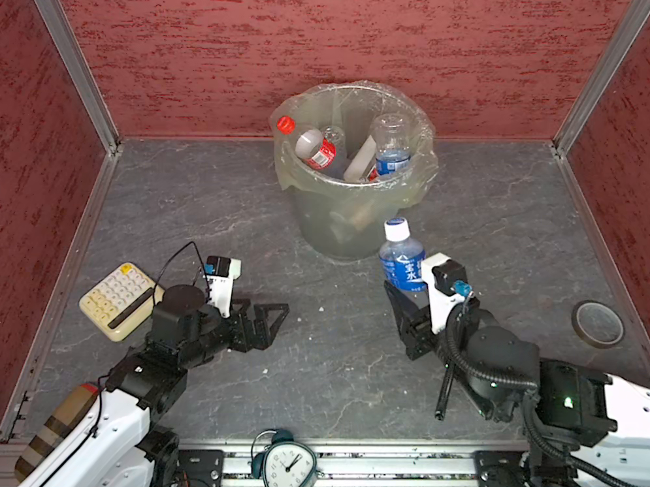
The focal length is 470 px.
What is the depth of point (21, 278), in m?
0.911
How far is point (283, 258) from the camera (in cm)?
102.1
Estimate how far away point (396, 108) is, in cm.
92.3
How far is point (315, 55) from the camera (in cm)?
106.2
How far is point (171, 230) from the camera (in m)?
1.067
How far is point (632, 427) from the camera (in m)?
0.475
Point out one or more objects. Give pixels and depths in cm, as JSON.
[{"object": "green cap slim bottle", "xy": [362, 157], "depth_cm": 95.0}, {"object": "clear green bin liner", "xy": [360, 138], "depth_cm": 96.7}, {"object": "tape roll", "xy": [596, 321], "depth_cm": 93.1}, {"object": "beige calculator", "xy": [119, 304], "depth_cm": 92.4}, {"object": "green heart alarm clock", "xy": [287, 467], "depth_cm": 73.0}]
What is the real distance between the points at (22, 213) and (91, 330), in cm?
26.4
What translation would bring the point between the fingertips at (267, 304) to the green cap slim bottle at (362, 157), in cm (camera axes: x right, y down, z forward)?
17.7, -26.3, 12.8
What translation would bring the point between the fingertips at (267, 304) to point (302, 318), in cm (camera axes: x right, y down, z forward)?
5.8, 5.6, 11.1
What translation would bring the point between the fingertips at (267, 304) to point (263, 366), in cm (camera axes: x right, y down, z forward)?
-1.3, 12.7, 5.1
